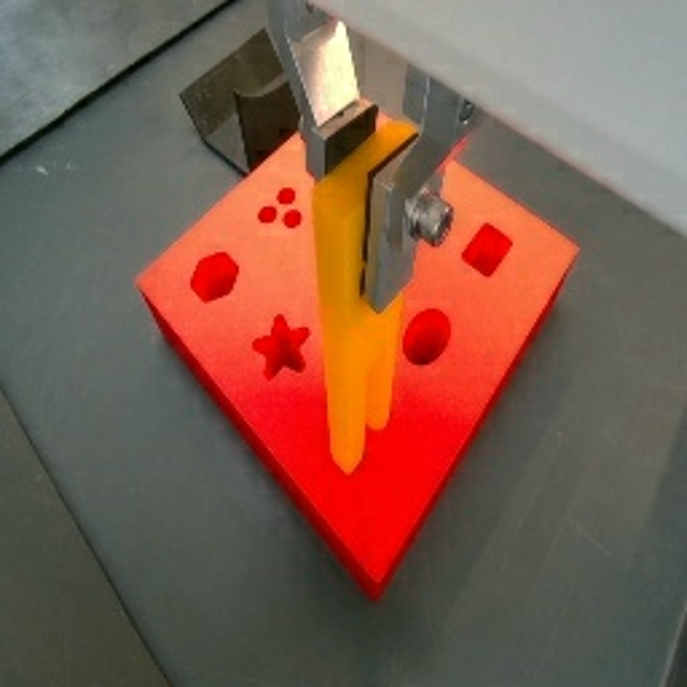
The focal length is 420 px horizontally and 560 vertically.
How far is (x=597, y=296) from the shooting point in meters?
0.340

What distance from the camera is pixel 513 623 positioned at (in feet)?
0.807

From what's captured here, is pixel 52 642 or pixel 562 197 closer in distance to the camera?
pixel 52 642

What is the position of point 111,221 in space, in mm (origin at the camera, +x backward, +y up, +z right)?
(-401, 90, -215)

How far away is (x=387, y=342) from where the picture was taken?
0.616 feet

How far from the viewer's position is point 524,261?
0.295 meters

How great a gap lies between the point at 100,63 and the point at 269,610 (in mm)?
494

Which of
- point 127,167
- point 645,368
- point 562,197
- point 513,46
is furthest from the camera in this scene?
point 127,167

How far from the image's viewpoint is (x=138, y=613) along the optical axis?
0.843ft

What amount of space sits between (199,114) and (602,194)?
15.69 inches

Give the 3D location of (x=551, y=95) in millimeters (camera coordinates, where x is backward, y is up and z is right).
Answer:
(-62, 28, 32)

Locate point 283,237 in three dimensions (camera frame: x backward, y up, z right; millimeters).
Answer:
(-314, 61, -39)

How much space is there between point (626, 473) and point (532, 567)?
86 millimetres

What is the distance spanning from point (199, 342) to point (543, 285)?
9.22 inches

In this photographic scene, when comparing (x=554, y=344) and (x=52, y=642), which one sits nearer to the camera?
(x=52, y=642)

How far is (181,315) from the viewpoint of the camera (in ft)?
0.946

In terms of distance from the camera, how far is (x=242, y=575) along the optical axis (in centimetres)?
26.4

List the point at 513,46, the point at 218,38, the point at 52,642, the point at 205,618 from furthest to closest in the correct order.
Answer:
the point at 218,38
the point at 205,618
the point at 52,642
the point at 513,46

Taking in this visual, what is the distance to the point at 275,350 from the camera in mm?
290

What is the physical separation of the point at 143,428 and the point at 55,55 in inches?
14.40

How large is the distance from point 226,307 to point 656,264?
35.3 centimetres

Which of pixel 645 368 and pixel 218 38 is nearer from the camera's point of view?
pixel 645 368

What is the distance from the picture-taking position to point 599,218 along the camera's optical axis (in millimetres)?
376
